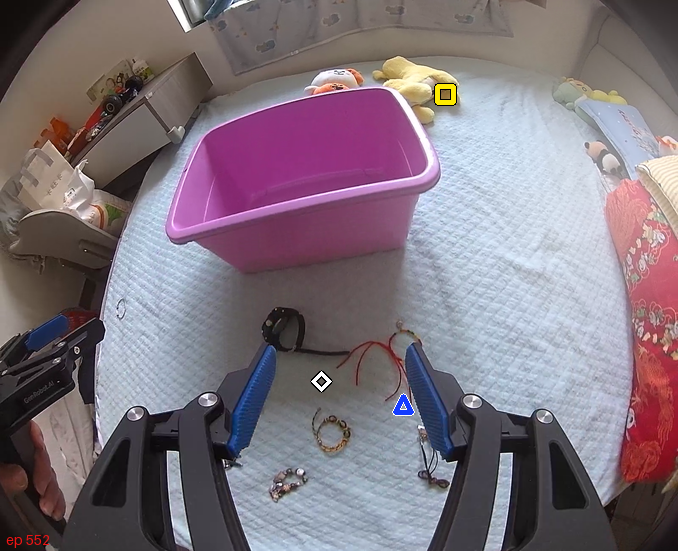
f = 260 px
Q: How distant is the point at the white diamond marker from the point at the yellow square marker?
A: around 77.0 cm
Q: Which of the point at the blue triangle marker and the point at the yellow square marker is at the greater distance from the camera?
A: the point at the yellow square marker
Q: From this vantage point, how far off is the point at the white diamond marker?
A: around 37.4 cm
